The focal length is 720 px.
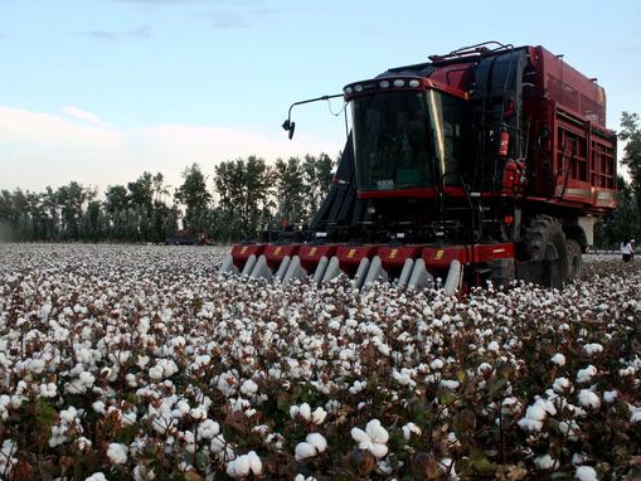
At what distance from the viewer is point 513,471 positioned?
2.82m

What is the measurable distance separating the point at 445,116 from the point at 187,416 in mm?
9651

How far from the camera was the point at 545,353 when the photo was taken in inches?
242

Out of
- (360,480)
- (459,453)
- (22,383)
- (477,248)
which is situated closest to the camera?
(360,480)

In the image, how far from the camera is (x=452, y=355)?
6.25 meters

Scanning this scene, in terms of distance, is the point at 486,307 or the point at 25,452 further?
the point at 486,307

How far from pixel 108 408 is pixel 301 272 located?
862 cm

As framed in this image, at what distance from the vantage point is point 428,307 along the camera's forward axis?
7.77m

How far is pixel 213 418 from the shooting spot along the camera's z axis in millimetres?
4072

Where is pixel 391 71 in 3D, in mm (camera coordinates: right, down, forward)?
(1391, -3343, 14270)

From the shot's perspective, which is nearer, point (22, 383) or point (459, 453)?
point (459, 453)

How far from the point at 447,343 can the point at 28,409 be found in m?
4.44

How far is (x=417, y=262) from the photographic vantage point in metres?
10.6

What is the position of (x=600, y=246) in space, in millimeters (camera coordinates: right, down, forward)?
(24625, 504, 63793)

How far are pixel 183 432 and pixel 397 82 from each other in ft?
30.6

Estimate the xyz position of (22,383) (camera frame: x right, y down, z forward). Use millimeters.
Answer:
(-1503, 720, 3590)

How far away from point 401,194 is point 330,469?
954cm

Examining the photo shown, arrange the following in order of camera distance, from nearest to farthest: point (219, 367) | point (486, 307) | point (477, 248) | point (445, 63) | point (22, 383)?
point (22, 383), point (219, 367), point (486, 307), point (477, 248), point (445, 63)

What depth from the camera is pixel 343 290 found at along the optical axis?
9.83 metres

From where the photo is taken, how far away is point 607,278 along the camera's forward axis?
14912 millimetres

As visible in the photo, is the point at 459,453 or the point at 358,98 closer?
the point at 459,453

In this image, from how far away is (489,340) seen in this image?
21.9 feet

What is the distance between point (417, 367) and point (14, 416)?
2.71 metres
